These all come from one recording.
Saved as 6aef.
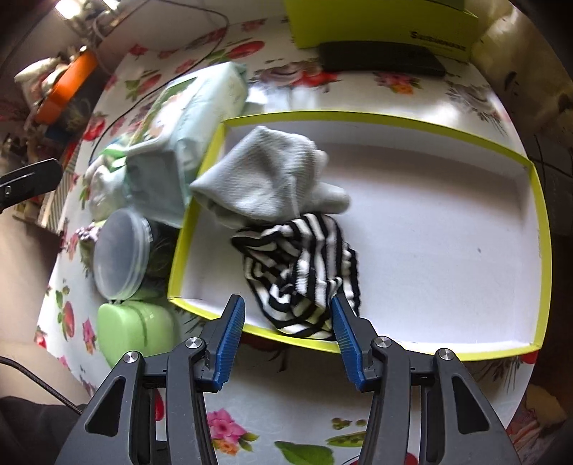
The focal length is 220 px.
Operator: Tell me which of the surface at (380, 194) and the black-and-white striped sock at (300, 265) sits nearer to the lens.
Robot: The black-and-white striped sock at (300, 265).
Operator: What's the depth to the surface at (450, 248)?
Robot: 4.9 in.
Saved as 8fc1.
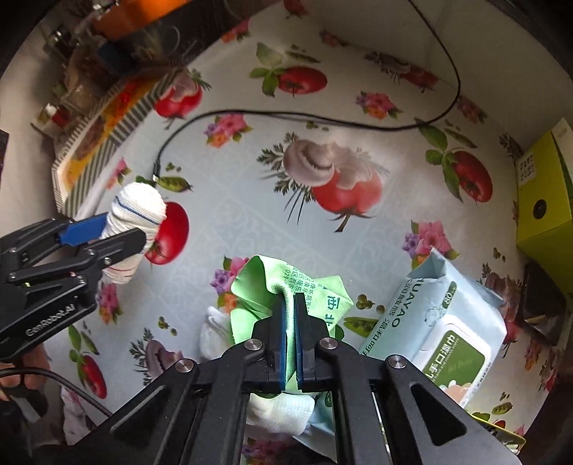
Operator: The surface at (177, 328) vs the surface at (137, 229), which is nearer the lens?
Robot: The surface at (137, 229).
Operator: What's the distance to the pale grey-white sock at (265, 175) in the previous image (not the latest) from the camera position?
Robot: 4.8 in.
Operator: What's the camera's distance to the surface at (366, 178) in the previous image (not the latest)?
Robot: 6.0 in.
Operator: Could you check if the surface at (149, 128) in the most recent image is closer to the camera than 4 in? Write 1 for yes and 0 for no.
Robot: 0
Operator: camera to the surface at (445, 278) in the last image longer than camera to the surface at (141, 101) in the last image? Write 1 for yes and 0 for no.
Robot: 0
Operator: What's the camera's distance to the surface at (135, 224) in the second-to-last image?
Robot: 5.0 in.
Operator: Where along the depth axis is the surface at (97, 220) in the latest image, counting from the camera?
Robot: 5.2 in.
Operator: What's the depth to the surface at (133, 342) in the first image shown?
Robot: 4.5 in.
